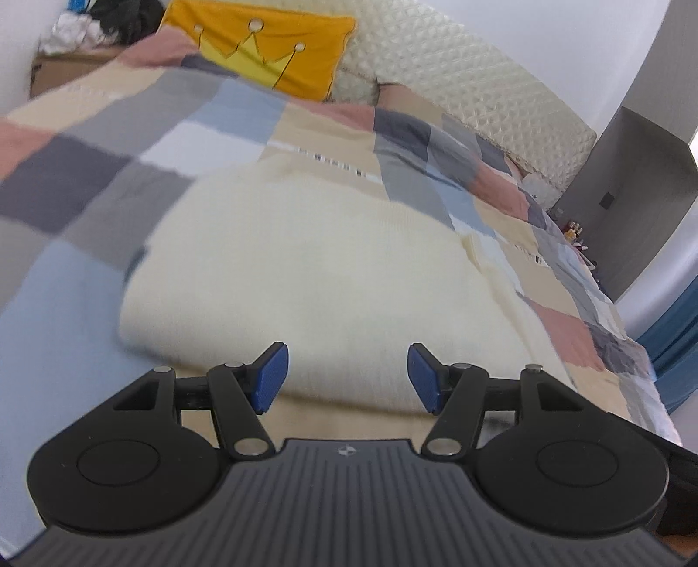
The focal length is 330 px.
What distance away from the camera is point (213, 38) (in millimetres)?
750

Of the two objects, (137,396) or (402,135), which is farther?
(402,135)

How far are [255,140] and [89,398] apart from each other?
1.721 feet

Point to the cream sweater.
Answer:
[305,261]

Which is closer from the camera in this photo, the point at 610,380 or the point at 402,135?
the point at 610,380

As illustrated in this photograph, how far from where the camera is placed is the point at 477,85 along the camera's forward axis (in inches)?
40.38

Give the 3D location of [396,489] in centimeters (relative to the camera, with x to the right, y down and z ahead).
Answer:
(0.9, 3.8, 4.9)

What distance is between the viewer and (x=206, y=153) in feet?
1.498

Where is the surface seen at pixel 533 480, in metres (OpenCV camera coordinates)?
(0.035, 0.039, 0.045)

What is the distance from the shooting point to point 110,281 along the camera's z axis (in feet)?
0.788

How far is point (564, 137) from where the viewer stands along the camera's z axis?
3.723 feet

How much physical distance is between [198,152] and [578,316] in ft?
2.923

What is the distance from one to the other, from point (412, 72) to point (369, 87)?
17.2 centimetres

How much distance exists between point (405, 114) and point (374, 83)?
0.891 feet

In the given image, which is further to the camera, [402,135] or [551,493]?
[402,135]

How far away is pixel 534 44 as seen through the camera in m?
0.951

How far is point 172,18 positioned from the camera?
2.281 feet

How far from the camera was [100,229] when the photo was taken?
27.1 centimetres
